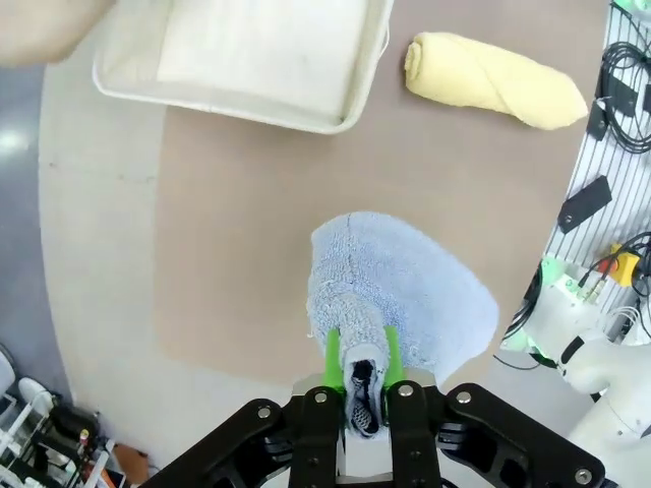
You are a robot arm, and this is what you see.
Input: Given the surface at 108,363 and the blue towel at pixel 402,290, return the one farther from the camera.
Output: surface at 108,363
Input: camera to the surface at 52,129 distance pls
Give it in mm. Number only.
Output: 1285
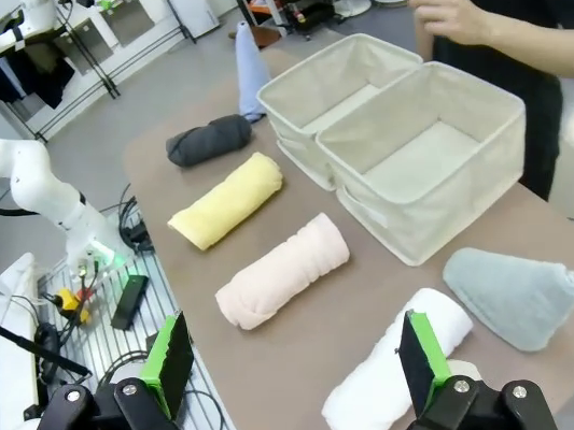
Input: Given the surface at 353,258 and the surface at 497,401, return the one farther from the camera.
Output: surface at 353,258
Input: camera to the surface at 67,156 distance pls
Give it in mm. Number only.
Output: 3403
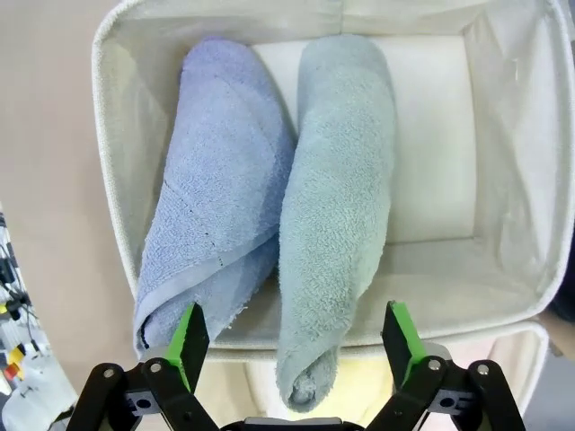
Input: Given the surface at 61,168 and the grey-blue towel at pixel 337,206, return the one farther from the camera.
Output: surface at 61,168
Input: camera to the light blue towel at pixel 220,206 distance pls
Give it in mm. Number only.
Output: 167
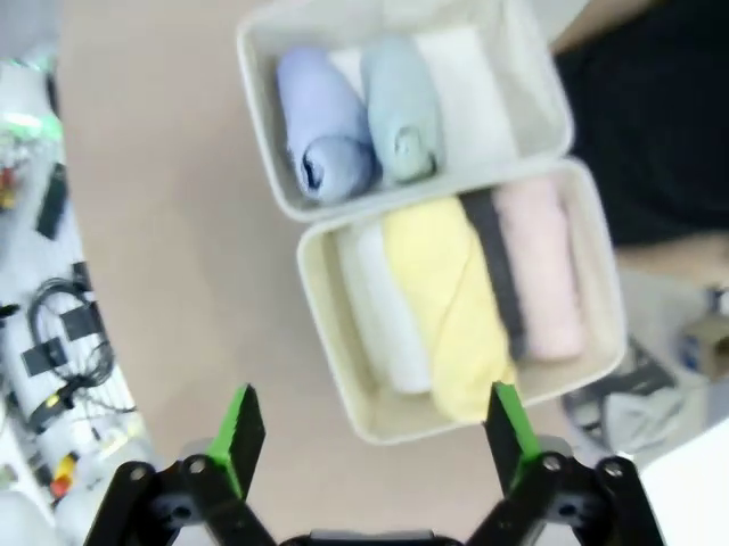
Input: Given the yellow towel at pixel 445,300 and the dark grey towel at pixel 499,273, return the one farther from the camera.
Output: dark grey towel
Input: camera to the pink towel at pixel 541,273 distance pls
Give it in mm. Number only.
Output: 412
